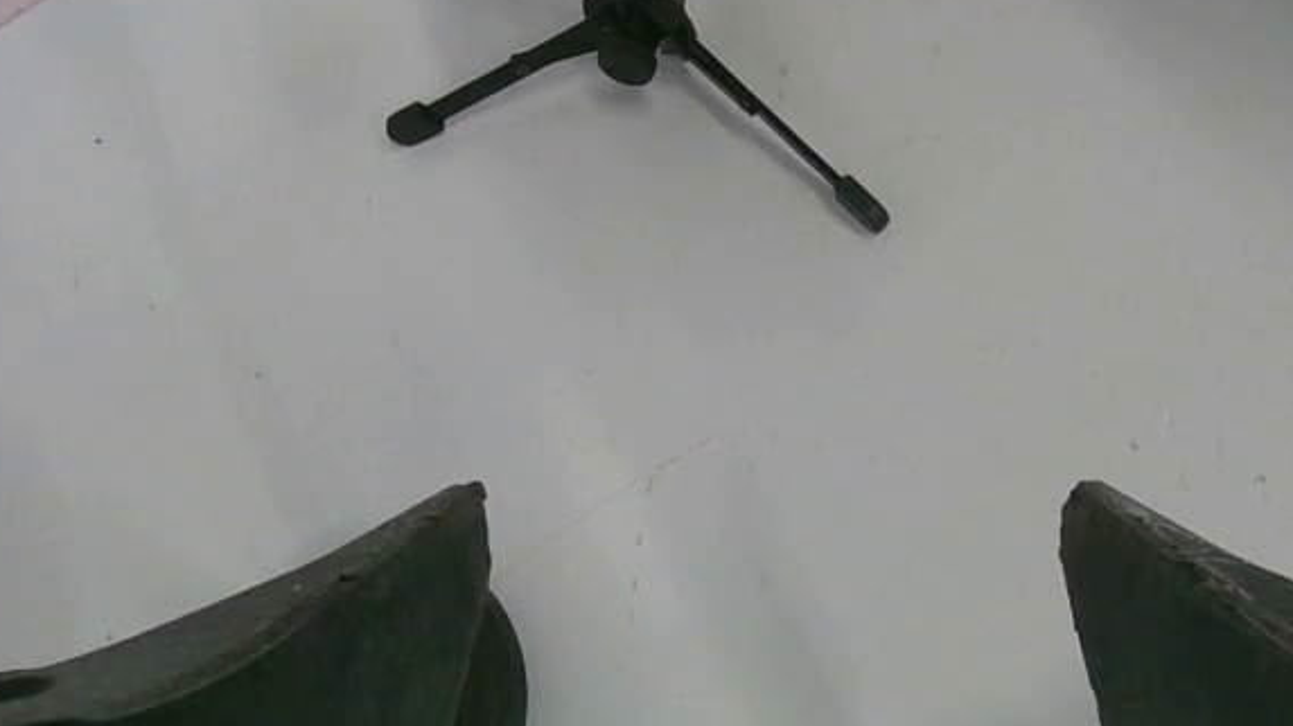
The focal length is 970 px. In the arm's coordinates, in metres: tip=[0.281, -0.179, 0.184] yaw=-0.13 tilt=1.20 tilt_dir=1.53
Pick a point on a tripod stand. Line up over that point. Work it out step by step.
Tripod stand: at (635, 28)
Going straight down, the gripper lands at: (912, 607)
Offset right in the picture ≈ -0.088 m
Offset up in the picture ≈ 0.208 m
Picture right, in the arm's axes = (cos(yaw), sin(yaw)) = (cos(-0.13), sin(-0.13)) = (0.992, -0.130)
Picture up, in the arm's axes = (-sin(yaw), cos(yaw)) = (0.130, 0.992)
Move = offset right · picture right + offset up · picture up = -0.088 · (0.992, -0.130) + 0.208 · (0.130, 0.992) = (-0.060, 0.218) m
Target = tip + move = (0.281, -0.179) + (-0.060, 0.218) = (0.221, 0.039) m
Distance to move = √((-0.060)² + 0.218²) = 0.226 m
Lined up to begin with (within 0.02 m)? 0.226 ≥ 0.02, so no
